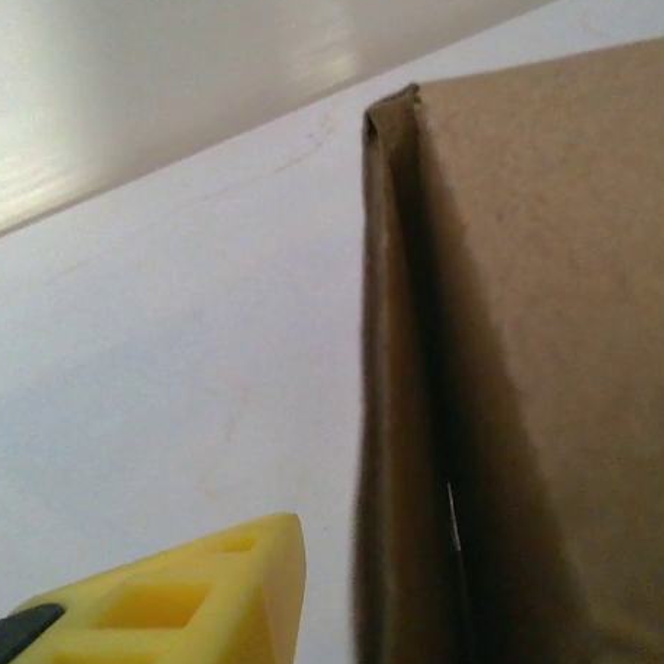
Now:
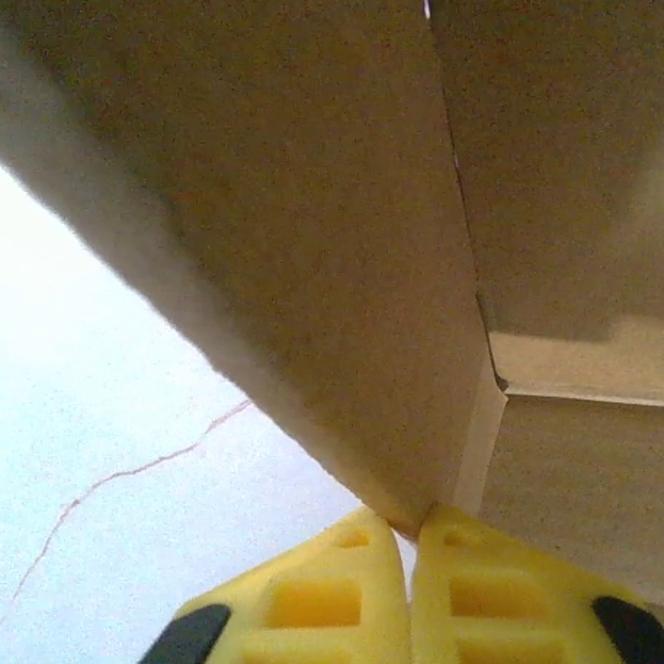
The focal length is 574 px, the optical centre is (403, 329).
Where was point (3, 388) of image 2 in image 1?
out of view
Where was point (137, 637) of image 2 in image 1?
out of view
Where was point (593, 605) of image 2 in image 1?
on the gripper
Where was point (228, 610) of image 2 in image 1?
on the gripper
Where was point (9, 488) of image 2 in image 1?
out of view
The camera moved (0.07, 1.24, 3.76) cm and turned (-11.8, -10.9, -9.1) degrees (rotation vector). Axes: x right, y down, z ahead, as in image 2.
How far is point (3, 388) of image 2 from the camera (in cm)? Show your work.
Match in image 1: out of view, so can't triangulate
Depth by eye ≈ 19.6 cm
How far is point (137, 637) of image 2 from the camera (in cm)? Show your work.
Match in image 1: out of view, so can't triangulate
Depth by eye ≈ 14.1 cm
